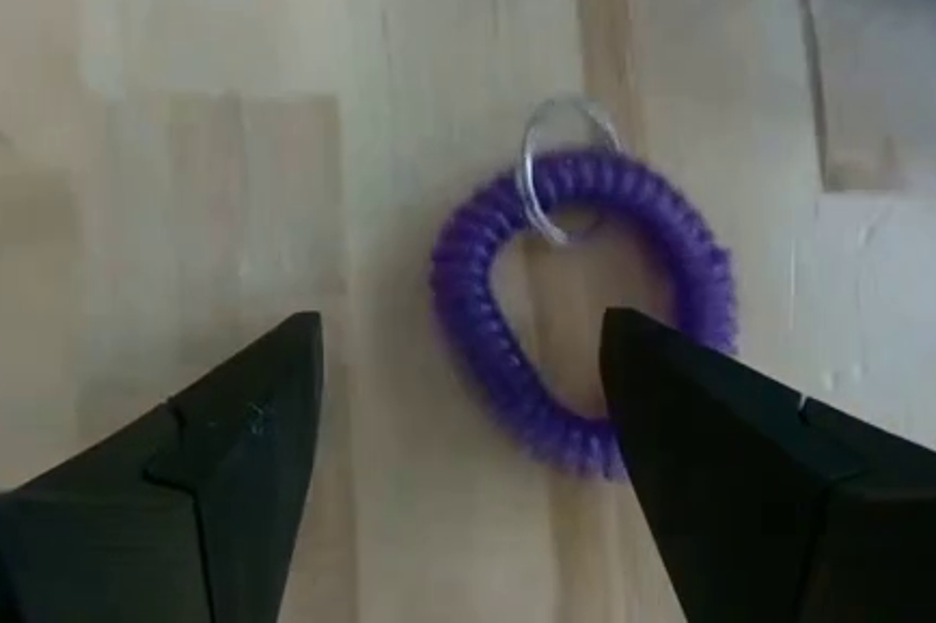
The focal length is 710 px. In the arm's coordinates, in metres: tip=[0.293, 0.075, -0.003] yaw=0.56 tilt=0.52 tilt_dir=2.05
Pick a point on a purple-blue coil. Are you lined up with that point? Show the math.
Purple-blue coil: at (600, 180)
Spot straight below the gripper: (472, 351)
Offset right in the image ≈ 0.024 m
Offset up in the image ≈ 0.030 m
Image right, in the arm's axes = (cos(yaw), sin(yaw)) = (cos(0.56), sin(0.56)) = (0.847, 0.531)
Image up, in the arm's axes = (-sin(yaw), cos(yaw)) = (-0.531, 0.847)
Move = offset right * image right + offset up * image up = 0.024 * (0.847, 0.531) + 0.030 * (-0.531, 0.847) = (0.004, 0.038) m
Goal = tip + move = (0.293, 0.075) + (0.004, 0.038) = (0.297, 0.113) m
Length of the move = sqrt(0.004^2 + 0.038^2) = 0.038 m
Lined up (within 0.02 m)? 0.038 >= 0.02, so no
